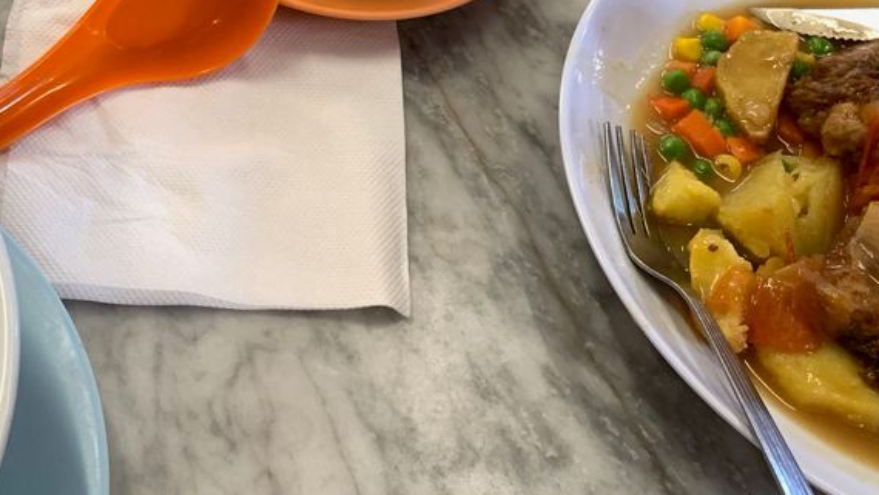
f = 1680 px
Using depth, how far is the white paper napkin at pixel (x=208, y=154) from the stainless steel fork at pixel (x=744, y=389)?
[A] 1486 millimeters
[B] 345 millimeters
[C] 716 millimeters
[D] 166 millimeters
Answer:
D
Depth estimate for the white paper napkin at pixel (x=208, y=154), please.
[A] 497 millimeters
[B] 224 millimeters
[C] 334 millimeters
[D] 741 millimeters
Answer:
A
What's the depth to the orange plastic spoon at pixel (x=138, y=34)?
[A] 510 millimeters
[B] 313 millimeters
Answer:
A
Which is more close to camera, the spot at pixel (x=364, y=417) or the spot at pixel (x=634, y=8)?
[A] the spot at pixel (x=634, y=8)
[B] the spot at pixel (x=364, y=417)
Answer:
B
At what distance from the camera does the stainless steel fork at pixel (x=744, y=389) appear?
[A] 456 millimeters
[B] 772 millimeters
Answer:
A
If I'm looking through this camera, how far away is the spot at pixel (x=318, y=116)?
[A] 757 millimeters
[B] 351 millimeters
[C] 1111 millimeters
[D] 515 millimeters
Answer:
D
